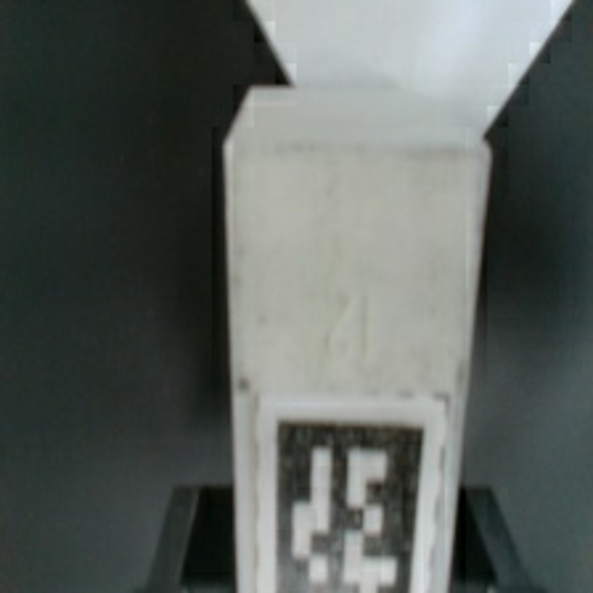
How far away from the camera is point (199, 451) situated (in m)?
0.10

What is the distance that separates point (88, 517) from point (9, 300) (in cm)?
3.4

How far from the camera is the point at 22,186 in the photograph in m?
0.08

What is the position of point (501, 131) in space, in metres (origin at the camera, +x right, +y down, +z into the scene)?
(0.041, -0.018, 0.085)

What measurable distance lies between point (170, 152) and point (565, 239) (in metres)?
0.08

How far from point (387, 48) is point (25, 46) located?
0.221 feet

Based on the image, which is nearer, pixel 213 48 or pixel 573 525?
pixel 213 48

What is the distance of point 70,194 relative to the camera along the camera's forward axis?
84 mm

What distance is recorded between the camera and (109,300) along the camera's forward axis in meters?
0.09

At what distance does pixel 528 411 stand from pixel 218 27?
0.09 metres

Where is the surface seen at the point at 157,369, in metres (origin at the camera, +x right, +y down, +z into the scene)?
(-0.032, 0.010, 0.094)

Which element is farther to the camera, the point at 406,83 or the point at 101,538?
the point at 101,538

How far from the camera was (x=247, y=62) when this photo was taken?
0.261 ft

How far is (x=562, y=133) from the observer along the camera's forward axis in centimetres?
8.6

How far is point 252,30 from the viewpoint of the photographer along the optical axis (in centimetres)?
7.8

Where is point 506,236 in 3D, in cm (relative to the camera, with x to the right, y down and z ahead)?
(4.4, -0.7, 9.0)

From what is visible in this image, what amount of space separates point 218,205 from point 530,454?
0.269 ft

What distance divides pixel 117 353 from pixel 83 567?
0.04m

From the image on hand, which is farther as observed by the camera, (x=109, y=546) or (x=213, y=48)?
(x=109, y=546)

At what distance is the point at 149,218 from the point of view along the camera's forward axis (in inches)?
3.39

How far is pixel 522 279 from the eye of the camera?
93 mm
